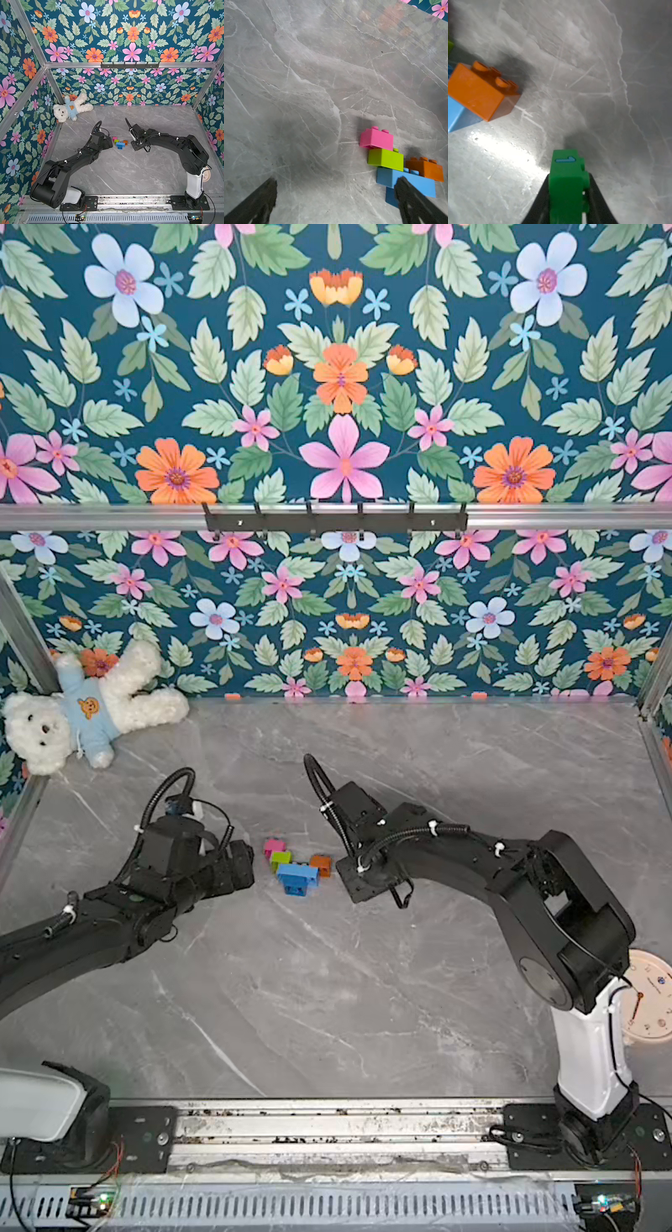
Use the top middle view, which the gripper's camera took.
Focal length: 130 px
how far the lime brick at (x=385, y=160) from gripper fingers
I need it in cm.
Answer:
I'd put it at 7.9 centimetres.
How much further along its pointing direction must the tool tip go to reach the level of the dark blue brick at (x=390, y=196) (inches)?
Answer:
I'd say 1.4 inches.
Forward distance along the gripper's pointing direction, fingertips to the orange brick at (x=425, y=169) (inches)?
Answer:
Around 1.9 inches to go.
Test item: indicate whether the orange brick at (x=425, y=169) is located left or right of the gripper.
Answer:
Hmm, right.
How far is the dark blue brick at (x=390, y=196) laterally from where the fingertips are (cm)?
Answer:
6.7 centimetres to the right to line up with the dark blue brick at (x=390, y=196).
